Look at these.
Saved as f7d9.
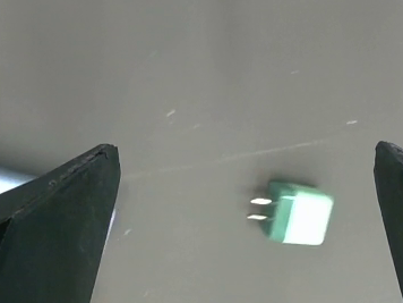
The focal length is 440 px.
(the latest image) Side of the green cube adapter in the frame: right.
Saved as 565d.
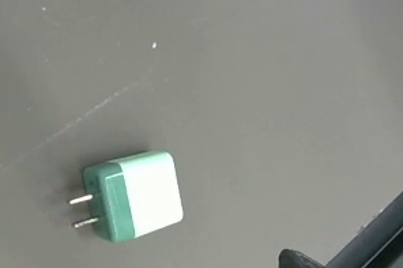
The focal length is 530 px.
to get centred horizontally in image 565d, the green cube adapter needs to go right.
